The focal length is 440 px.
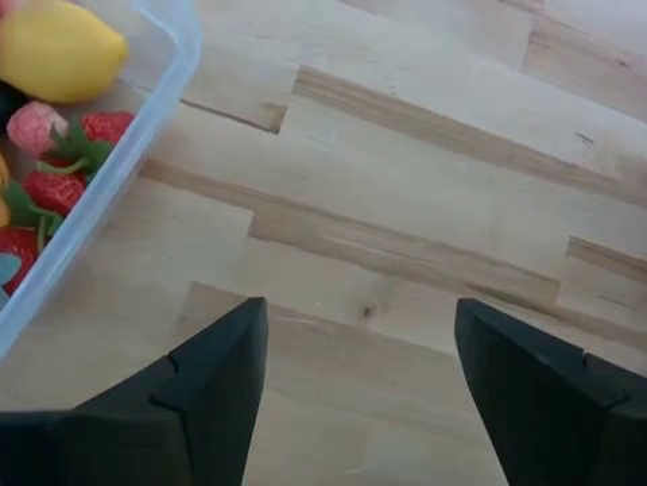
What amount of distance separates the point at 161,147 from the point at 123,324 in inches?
3.62

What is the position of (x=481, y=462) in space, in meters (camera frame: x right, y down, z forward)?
(0.089, 0.123, 0.243)

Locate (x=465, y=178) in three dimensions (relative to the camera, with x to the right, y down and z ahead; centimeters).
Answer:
(8.3, -3.8, 25.6)

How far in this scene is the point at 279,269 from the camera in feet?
0.769

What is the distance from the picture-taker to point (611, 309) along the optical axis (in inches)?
10.36

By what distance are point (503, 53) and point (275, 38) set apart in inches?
5.47

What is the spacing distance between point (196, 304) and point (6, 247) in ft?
0.277

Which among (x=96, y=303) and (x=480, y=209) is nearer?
(x=96, y=303)

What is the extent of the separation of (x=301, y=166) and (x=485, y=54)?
0.443ft

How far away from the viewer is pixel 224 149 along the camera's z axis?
0.772ft

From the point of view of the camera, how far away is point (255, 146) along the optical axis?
0.238 meters

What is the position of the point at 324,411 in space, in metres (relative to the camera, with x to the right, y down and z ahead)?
(0.000, 0.089, 0.232)

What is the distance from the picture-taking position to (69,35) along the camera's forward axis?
19.1cm

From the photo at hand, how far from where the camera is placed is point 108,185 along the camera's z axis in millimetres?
158

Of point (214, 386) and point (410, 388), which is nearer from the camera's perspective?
point (214, 386)

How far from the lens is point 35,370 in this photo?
0.697ft

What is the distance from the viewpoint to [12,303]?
0.149 meters

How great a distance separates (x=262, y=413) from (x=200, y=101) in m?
0.167

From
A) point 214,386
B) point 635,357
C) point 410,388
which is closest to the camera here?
point 214,386

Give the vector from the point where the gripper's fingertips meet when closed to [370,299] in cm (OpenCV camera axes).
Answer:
(1.3, 1.2, 13.2)

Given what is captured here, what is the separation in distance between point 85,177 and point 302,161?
10.6cm

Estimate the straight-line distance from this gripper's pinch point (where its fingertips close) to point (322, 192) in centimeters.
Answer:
14.1

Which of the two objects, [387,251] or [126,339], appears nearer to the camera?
[126,339]

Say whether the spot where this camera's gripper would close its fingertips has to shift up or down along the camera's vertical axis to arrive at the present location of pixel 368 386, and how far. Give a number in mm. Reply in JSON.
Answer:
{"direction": "down", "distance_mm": 59}

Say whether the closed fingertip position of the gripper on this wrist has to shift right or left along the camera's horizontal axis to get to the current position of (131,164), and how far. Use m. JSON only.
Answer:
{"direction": "left", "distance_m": 0.083}

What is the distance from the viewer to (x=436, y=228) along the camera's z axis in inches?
9.85

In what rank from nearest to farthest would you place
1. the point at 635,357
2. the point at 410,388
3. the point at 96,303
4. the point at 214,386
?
the point at 214,386, the point at 96,303, the point at 410,388, the point at 635,357
